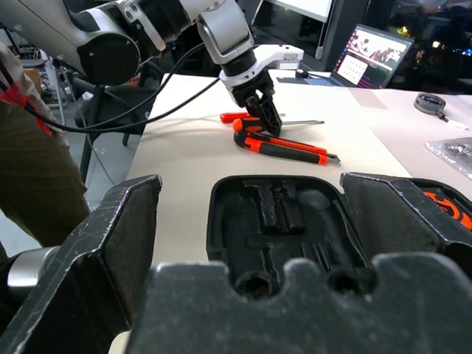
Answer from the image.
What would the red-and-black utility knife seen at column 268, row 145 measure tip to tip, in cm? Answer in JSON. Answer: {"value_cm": 15.1}
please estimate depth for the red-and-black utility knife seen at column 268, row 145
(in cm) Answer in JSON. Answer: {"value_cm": 40.0}
